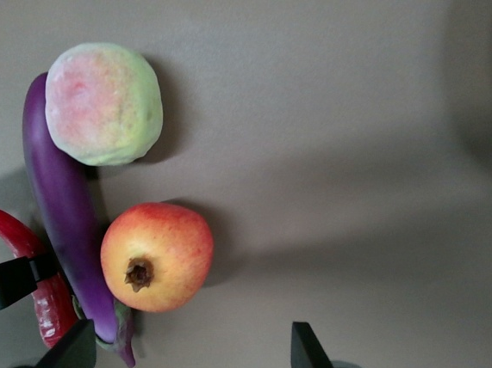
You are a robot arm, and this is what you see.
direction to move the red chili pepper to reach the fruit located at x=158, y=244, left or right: right
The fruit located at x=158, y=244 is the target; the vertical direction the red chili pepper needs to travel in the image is up.
